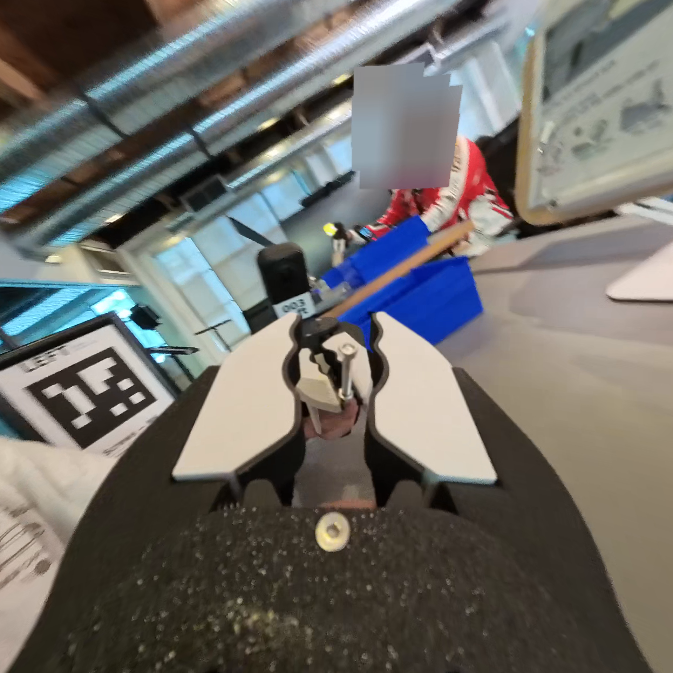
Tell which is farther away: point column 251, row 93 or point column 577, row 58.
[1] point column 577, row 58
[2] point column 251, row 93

2

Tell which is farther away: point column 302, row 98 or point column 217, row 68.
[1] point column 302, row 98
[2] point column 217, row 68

1

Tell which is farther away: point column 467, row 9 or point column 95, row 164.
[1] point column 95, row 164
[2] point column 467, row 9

2

